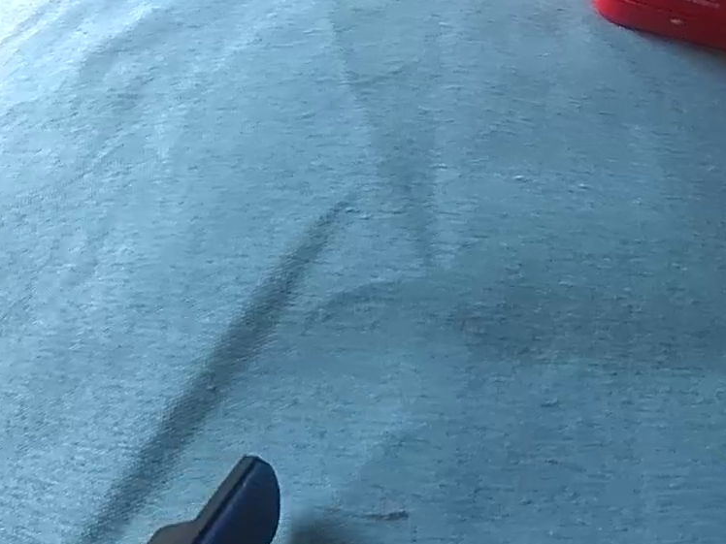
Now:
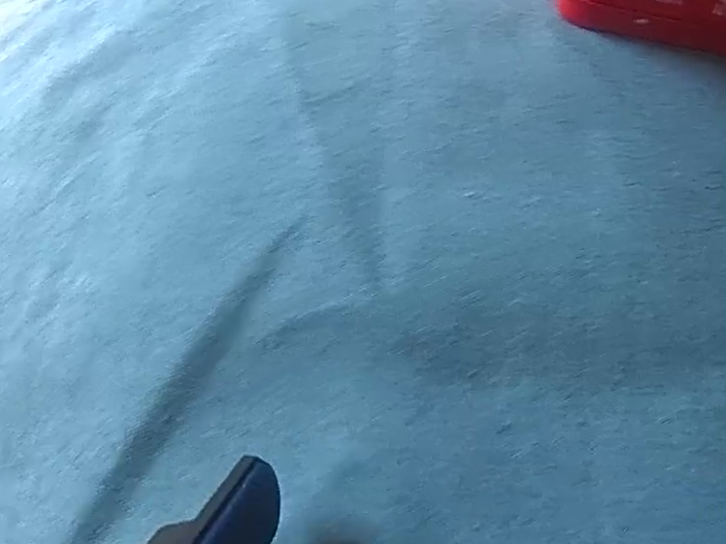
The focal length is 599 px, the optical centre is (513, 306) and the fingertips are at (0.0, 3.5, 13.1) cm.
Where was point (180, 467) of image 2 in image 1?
[224, 438]
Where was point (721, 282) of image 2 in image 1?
out of view
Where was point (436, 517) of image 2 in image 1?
[484, 490]
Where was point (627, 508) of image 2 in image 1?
[668, 485]
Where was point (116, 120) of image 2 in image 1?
[158, 94]
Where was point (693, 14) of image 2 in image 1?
out of view
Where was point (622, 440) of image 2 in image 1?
[663, 420]
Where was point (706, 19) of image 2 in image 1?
out of view
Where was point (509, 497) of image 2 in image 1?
[555, 472]
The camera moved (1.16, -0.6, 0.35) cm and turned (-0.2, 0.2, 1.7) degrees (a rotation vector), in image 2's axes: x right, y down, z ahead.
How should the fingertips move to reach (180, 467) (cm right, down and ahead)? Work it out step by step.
In image 1: (224, 438)
Lens distortion: too large to triangulate
Depth: about 12.0 cm
Right of the camera: about -7.8 cm
Down from the camera: about 3.8 cm
From the fingertips = (right, down, depth) - fingertips = (-7.8, 3.8, 12.0) - (0.0, 3.5, 13.1) = (-7.8, 0.3, -1.1) cm
Between the fingers? no
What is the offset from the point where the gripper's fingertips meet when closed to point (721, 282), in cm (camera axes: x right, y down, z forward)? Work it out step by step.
In image 1: out of view, so can't triangulate
Depth: about 17.0 cm
Right of the camera: about 6.2 cm
Down from the camera: about -0.7 cm
From the fingertips = (right, down, depth) - fingertips = (6.2, -0.7, 17.0) - (0.0, 3.5, 13.1) = (6.2, -4.2, 3.9) cm
Between the fingers? no
